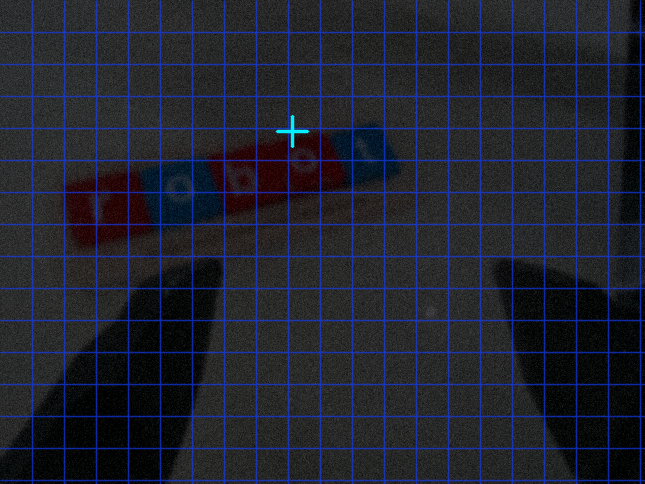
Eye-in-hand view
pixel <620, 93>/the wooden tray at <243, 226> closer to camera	The wooden tray at <243, 226>.
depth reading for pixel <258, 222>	17.9 centimetres.
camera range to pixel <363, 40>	24.2 centimetres.
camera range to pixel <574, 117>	25.6 centimetres.
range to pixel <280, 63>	22.0 centimetres.
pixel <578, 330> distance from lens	6.9 centimetres.
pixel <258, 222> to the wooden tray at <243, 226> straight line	0.7 centimetres.
